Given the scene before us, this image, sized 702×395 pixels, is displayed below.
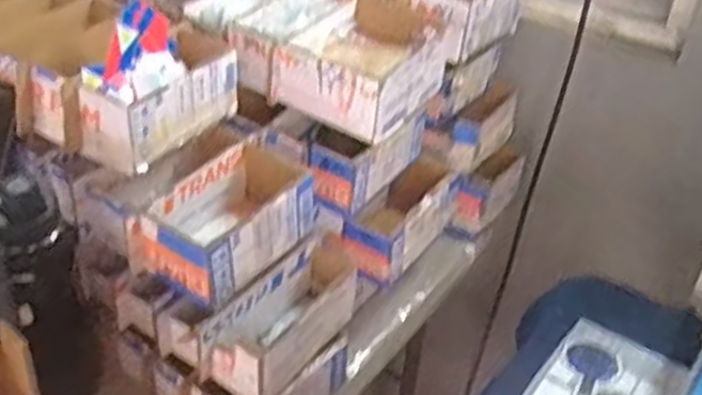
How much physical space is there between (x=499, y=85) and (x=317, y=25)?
31.7cm

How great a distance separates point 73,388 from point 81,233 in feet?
0.609

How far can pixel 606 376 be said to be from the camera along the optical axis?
0.736 meters

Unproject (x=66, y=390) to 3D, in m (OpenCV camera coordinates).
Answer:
(-0.305, 0.207, 0.841)

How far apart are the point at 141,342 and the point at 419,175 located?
0.398 meters

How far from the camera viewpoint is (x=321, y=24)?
2.966 feet

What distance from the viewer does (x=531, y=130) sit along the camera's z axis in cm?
114.1

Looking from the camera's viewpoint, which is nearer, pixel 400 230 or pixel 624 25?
pixel 400 230

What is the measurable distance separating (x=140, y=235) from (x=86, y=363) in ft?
0.634

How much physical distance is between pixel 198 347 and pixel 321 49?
38.3 centimetres

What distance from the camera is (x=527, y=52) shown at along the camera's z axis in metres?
1.082

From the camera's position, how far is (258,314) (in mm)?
793

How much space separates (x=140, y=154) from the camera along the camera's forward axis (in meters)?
0.753

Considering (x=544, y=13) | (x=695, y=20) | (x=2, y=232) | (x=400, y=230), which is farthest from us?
(x=544, y=13)

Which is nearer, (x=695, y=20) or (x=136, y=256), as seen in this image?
(x=136, y=256)

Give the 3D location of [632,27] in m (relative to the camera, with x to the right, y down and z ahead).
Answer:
(0.361, -0.220, 1.026)

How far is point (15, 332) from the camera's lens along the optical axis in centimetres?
68.1

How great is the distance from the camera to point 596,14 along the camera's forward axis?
1.030 metres

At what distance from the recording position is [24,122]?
2.579ft

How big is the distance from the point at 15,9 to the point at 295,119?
343 millimetres

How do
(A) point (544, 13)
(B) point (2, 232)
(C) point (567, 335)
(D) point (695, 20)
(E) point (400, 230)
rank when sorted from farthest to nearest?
1. (A) point (544, 13)
2. (D) point (695, 20)
3. (E) point (400, 230)
4. (C) point (567, 335)
5. (B) point (2, 232)

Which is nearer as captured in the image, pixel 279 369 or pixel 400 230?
pixel 279 369

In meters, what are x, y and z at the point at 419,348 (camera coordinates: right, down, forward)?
(0.122, 0.269, 1.420)
